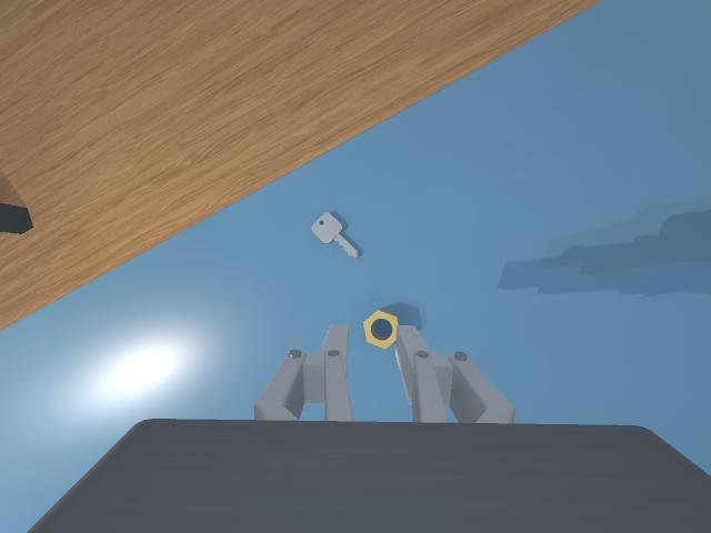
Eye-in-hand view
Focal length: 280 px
Estimate the sideways and vertical offset of the key from the gripper's line of sight. Tell me briefly. Just 27 mm left and 47 mm up.
what's the in-plane offset to the spot at (294, 267) from the tool tip's line
Answer in a sentence. Move 60 mm left and 17 mm up to align with the spot at (294, 267).
Relative to the hand, does the spot at (399, 383) fall on the left or right? Tell me briefly. Right for the spot at (399, 383).
